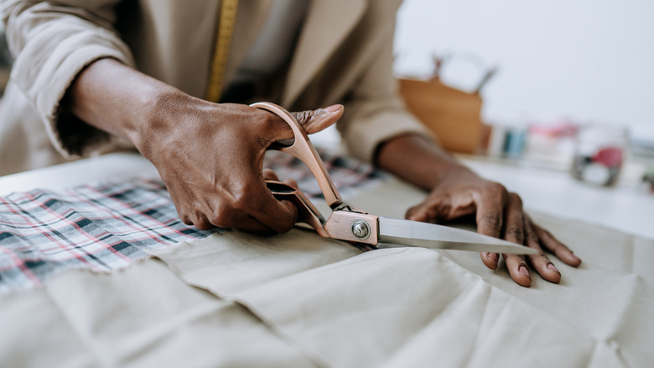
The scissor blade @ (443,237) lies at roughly 33.8 centimeters from the camera.
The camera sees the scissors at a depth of 34.9 centimeters.
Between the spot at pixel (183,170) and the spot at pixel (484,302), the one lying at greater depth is the spot at pixel (183,170).
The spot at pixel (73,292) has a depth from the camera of 26.5 centimeters.
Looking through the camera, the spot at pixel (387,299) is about 28.9 centimeters away.
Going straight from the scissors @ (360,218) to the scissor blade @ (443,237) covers 5.6 centimeters.
